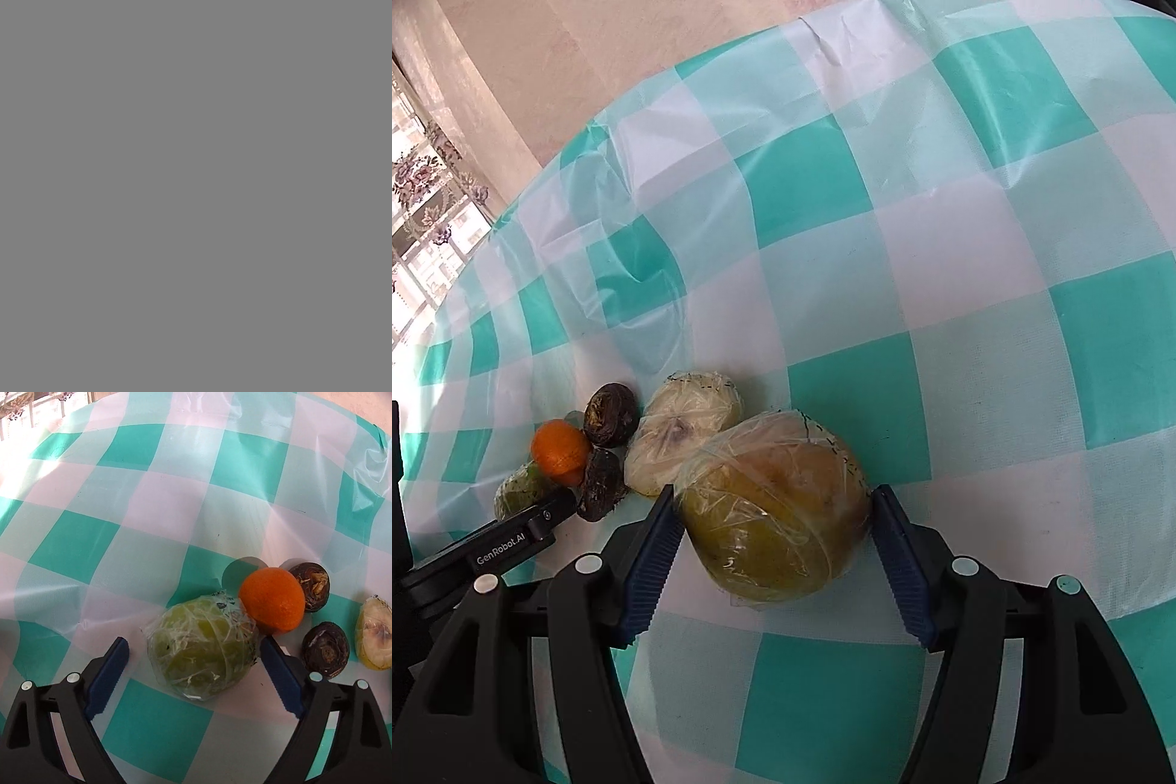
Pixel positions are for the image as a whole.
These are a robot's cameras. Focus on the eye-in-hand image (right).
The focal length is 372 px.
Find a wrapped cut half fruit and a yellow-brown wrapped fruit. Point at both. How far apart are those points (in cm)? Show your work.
Wrapped cut half fruit: pixel (685, 427), depth ≈ 15.7 cm
Yellow-brown wrapped fruit: pixel (775, 513), depth ≈ 9.4 cm
Difference across the image ≈ 4.3 cm
Depth difference = 15.7 - 9.4 = 6.3 cm
Straight-line distance = √(difference across the image² + depth difference²) = √(4.3² + 6.3²) = 7.6 cm
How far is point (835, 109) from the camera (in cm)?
13.0
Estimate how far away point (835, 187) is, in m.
0.145
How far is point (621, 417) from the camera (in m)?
0.202
